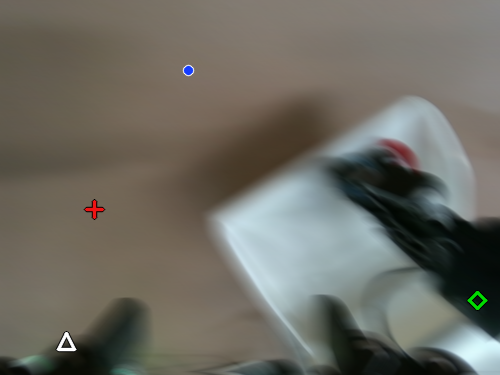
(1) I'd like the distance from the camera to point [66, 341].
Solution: 54.2 cm
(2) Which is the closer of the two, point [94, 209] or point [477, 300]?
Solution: point [477, 300]
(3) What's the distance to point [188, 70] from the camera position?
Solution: 36.7 cm
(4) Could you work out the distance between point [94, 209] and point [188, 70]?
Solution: 23.3 cm
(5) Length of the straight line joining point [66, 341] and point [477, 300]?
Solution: 62.5 cm
